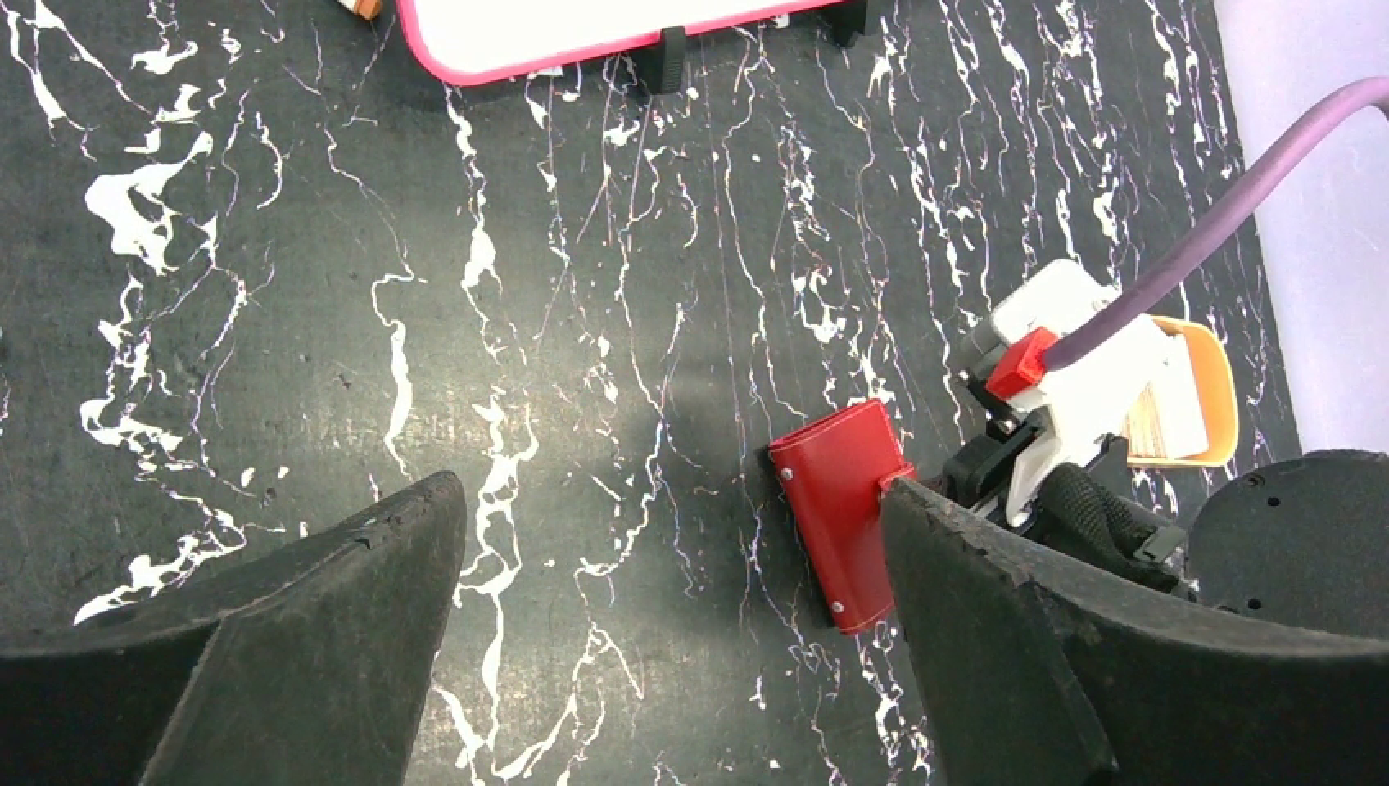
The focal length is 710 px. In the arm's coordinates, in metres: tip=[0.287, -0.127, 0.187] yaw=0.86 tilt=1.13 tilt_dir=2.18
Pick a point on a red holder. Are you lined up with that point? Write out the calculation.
Red holder: pixel (836, 459)
Going straight down, the gripper lands at: (483, 510)
Offset right in the image ≈ 0.171 m
Offset up in the image ≈ 0.028 m
Image right, in the arm's axes = (cos(yaw), sin(yaw)) = (cos(0.86), sin(0.86)) = (0.652, 0.758)
Image up, in the arm's axes = (-sin(yaw), cos(yaw)) = (-0.758, 0.652)
Move = offset right × image right + offset up × image up = 0.171 × (0.652, 0.758) + 0.028 × (-0.758, 0.652) = (0.090, 0.148) m
Target = tip + move = (0.287, -0.127) + (0.090, 0.148) = (0.377, 0.021) m
Length of the move = √(0.090² + 0.148²) = 0.173 m
Lined up (within 0.02 m)? 0.173 ≥ 0.02, so no
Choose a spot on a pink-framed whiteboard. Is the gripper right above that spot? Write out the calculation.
Pink-framed whiteboard: pixel (479, 40)
Going straight down, the gripper lands at: (483, 510)
Offset right in the image ≈ -0.020 m
Offset up in the image ≈ 0.191 m
Image right, in the arm's axes = (cos(yaw), sin(yaw)) = (cos(0.86), sin(0.86)) = (0.652, 0.758)
Image up, in the arm's axes = (-sin(yaw), cos(yaw)) = (-0.758, 0.652)
Move = offset right × image right + offset up × image up = -0.020 × (0.652, 0.758) + 0.191 × (-0.758, 0.652) = (-0.158, 0.109) m
Target = tip + move = (0.287, -0.127) + (-0.158, 0.109) = (0.129, -0.018) m
Length of the move = √((-0.158)² + 0.109²) = 0.192 m
Lined up (within 0.02 m)? 0.192 ≥ 0.02, so no
